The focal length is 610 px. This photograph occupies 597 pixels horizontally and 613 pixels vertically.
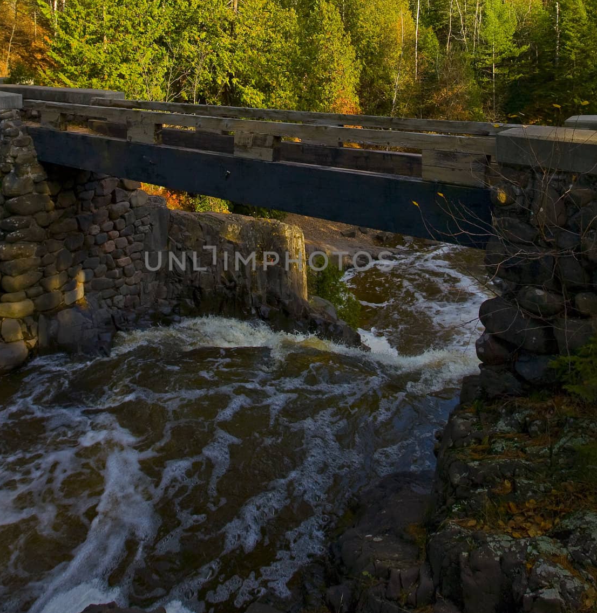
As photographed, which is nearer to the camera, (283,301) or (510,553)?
(510,553)

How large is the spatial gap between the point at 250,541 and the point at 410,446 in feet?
7.72

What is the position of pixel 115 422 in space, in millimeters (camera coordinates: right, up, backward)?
(-2256, -1423, -7492)

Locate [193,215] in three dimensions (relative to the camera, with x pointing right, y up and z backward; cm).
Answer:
(-213, 184, -1212)

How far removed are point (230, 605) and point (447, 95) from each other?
94.5 feet

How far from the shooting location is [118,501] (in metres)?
6.12

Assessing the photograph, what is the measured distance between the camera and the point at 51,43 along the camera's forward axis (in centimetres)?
1589

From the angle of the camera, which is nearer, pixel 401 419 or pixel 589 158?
pixel 589 158

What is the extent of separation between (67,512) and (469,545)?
389cm

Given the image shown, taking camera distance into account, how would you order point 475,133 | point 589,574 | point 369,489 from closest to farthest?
point 589,574
point 369,489
point 475,133

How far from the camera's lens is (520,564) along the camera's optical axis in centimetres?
370

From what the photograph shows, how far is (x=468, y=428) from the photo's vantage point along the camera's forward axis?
4962 mm

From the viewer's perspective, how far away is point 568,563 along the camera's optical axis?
12.0 feet

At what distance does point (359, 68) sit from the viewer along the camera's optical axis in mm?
25998

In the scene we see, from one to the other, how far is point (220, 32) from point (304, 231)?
716 cm

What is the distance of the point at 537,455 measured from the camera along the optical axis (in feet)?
14.6

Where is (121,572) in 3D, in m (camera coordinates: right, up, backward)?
(-1.51, -2.25, -5.28)

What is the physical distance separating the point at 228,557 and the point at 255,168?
13.0 feet

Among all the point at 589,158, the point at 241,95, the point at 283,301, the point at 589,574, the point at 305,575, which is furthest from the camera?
the point at 241,95

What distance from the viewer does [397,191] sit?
568 centimetres

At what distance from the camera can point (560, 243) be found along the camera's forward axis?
4540 mm

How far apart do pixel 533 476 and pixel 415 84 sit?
29.8 meters

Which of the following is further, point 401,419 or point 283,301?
point 283,301
